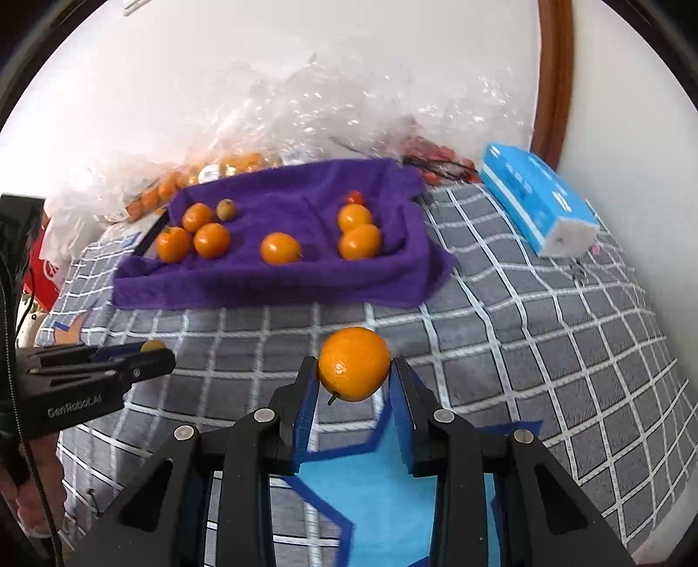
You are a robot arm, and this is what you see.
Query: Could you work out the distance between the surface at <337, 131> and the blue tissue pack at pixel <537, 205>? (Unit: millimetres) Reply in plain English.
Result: Straight-line distance, the surface at <337, 131> to the blue tissue pack at pixel <537, 205>: 267 mm.
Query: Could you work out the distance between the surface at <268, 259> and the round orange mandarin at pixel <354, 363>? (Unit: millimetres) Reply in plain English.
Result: Straight-line distance, the surface at <268, 259> to the round orange mandarin at pixel <354, 363>: 157 mm.
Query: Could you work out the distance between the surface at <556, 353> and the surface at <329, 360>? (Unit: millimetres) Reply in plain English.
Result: Straight-line distance, the surface at <556, 353> to the surface at <329, 360>: 171 mm.
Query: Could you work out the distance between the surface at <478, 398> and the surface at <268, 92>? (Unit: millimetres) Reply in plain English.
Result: Straight-line distance, the surface at <478, 398> to the surface at <268, 92>: 486 mm.
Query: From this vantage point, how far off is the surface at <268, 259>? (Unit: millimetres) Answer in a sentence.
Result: The depth at the surface at <268, 259> is 230 mm.
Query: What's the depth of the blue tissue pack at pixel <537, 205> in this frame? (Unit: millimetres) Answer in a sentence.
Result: From the viewpoint of this photo, the blue tissue pack at pixel <537, 205> is 209 mm away.
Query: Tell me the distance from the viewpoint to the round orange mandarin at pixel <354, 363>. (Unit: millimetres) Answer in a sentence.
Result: The depth of the round orange mandarin at pixel <354, 363> is 105 mm.
